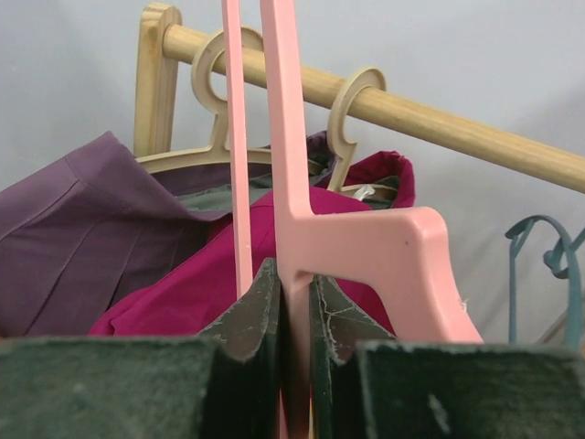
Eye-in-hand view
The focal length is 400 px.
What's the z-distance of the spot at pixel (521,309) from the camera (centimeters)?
65.4 centimeters.
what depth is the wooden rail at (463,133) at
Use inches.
12.6 inches.
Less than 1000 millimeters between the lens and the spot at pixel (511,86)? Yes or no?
Yes.
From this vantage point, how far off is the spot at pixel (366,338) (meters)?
0.077 meters.
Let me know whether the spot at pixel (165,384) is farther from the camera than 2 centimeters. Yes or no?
Yes.
